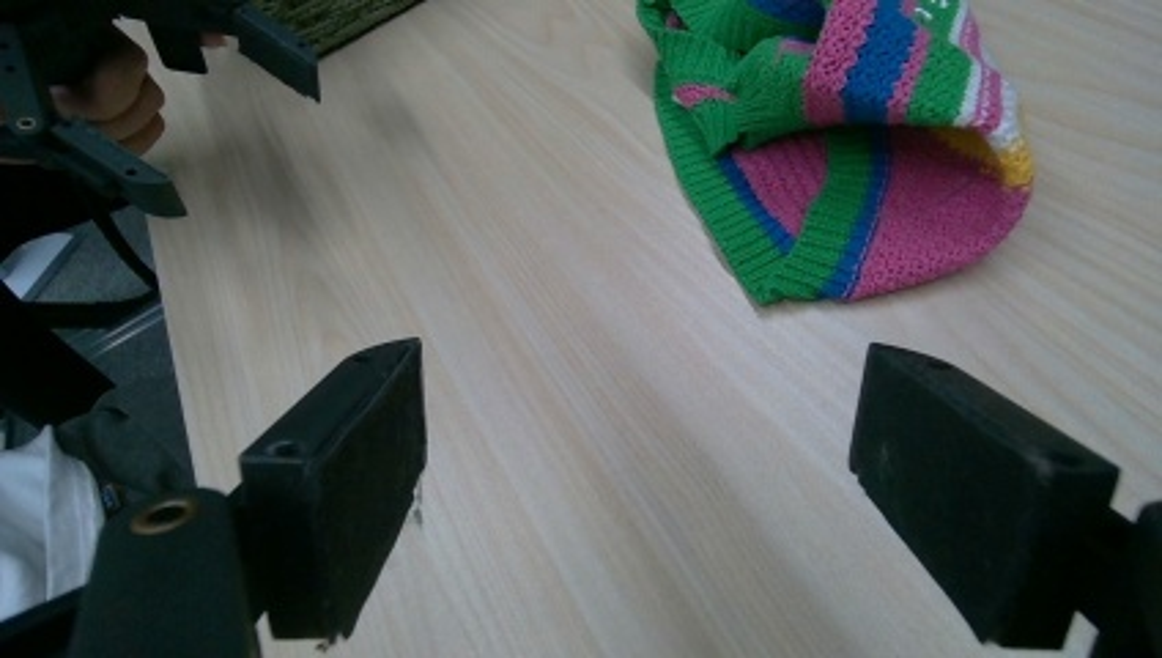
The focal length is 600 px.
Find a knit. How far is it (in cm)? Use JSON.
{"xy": [837, 102], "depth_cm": 18.8}
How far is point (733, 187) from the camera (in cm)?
23.6
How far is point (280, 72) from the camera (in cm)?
26.0
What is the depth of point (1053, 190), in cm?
20.4
